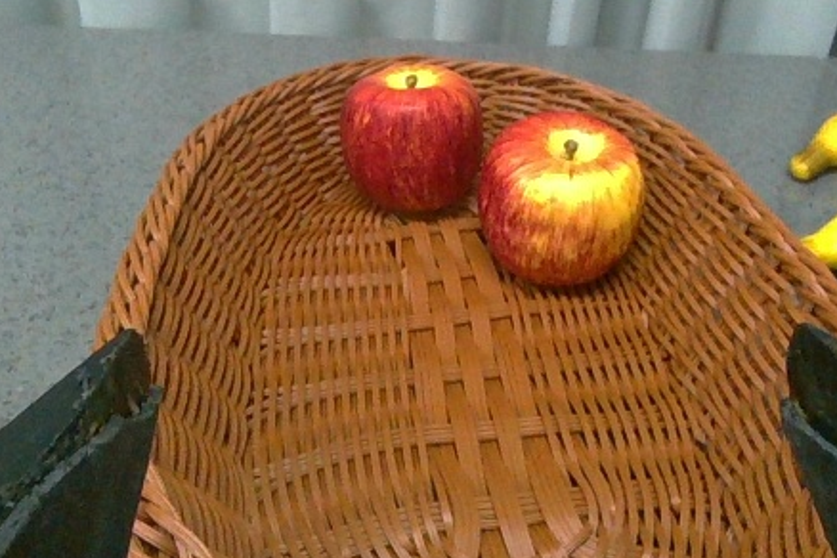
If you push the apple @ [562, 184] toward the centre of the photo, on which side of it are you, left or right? Right.
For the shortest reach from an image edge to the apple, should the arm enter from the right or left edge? Right.
